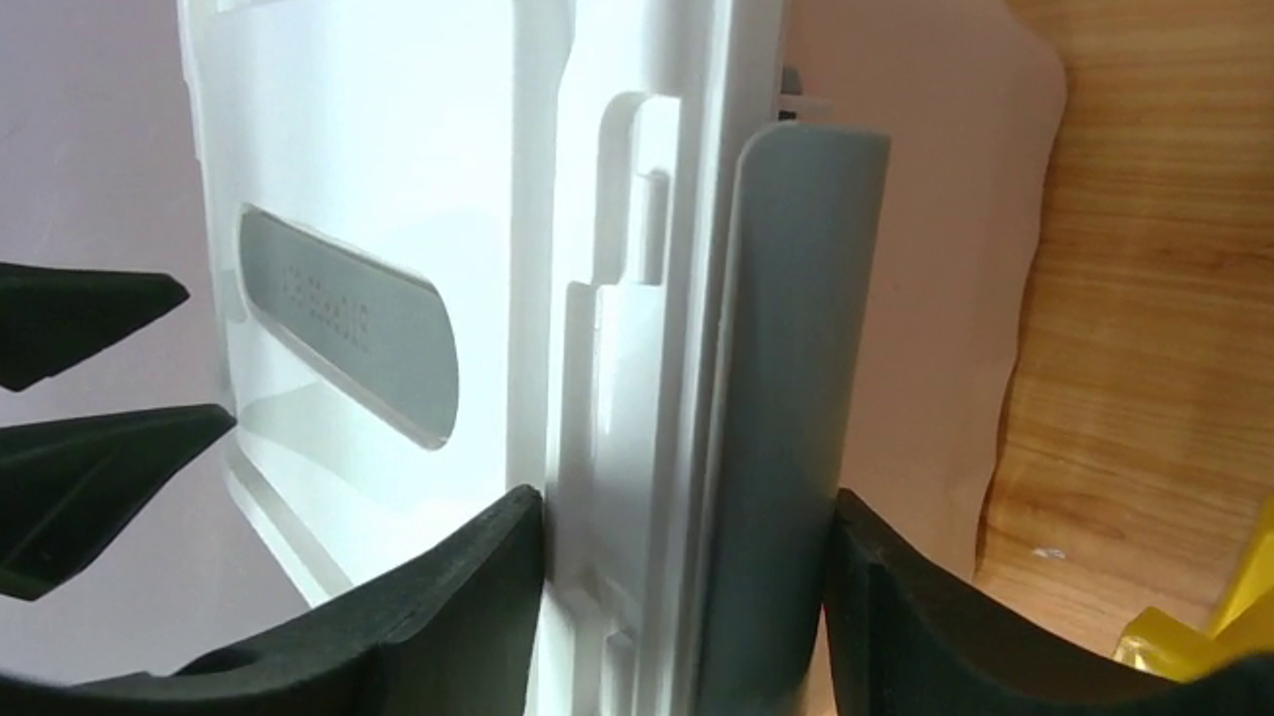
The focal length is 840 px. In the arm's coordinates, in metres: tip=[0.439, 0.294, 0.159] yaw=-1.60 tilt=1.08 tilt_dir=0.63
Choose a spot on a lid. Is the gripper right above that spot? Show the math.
Lid: pixel (480, 100)
Spot straight below the gripper: (684, 508)
Gap right in the picture: about -0.018 m
Gap up in the picture: about 0.069 m
Picture right, in the arm's axes = (cos(yaw), sin(yaw)) = (cos(-1.60), sin(-1.60)) = (-0.029, -1.000)
Picture up, in the arm's axes = (-sin(yaw), cos(yaw)) = (1.000, -0.029)
Move = gap right * picture right + gap up * picture up = -0.018 * (-0.029, -1.000) + 0.069 * (1.000, -0.029) = (0.070, 0.016) m
Goal = tip + move = (0.439, 0.294) + (0.070, 0.016) = (0.509, 0.310) m
Length of the move = sqrt(0.070^2 + 0.016^2) = 0.072 m
Lined up (within 0.02 m)? 0.072 >= 0.02, so no
